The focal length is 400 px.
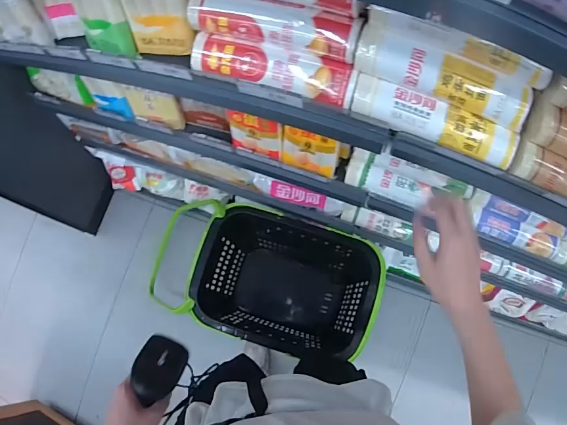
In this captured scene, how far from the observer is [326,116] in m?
0.57

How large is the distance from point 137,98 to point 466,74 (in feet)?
2.34

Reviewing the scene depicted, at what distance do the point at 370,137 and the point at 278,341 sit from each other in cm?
74.2

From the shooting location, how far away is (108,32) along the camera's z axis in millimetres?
580

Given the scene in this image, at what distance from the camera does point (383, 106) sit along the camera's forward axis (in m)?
0.52

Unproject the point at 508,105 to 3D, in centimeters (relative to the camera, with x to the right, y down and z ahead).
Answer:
(29.0, -13.8, 44.3)

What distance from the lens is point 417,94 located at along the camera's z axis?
0.50m

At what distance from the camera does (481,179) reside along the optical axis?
0.55 metres

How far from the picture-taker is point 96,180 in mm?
1481

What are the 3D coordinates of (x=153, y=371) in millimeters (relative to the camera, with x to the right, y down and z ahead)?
(-167, 207, 473)

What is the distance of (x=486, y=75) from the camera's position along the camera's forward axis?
0.43m

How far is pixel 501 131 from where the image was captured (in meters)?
0.48

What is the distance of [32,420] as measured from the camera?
120.2 cm

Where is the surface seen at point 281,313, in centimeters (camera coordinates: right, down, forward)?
(-0.5, 38.4, 149.6)

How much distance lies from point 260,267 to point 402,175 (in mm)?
822

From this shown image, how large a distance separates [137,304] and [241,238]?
0.65m
